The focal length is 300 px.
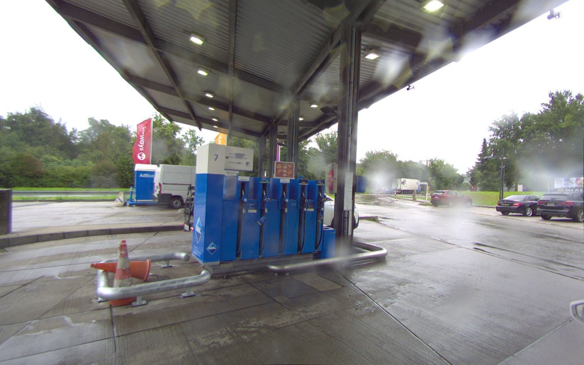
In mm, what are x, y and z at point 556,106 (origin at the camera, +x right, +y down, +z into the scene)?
(37860, -10815, 43300)

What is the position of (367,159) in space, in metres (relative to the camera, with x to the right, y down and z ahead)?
(18.68, -6.27, 76.71)

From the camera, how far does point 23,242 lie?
696cm

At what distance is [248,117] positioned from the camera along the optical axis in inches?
758

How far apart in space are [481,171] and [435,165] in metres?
32.2

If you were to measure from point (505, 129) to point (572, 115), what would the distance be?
8.98 metres

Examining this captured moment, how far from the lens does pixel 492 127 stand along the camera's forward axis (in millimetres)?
51877

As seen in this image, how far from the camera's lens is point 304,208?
559 centimetres

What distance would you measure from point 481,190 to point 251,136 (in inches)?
1309

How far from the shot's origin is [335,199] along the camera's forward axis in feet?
21.2

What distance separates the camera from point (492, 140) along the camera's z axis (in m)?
47.7

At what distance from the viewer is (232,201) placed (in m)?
4.81

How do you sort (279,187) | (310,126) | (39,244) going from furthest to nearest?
(310,126)
(39,244)
(279,187)

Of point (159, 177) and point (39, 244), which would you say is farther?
point (159, 177)

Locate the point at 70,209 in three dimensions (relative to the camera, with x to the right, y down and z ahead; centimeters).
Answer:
(-1044, 113, 1397)

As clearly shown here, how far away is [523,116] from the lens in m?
47.4

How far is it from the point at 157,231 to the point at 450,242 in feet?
26.6

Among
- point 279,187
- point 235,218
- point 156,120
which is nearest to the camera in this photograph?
point 235,218

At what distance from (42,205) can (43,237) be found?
37.8 ft

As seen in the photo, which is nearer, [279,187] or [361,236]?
[279,187]

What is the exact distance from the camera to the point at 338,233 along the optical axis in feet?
21.1

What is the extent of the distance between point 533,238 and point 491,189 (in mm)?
36389

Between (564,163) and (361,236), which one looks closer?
(361,236)
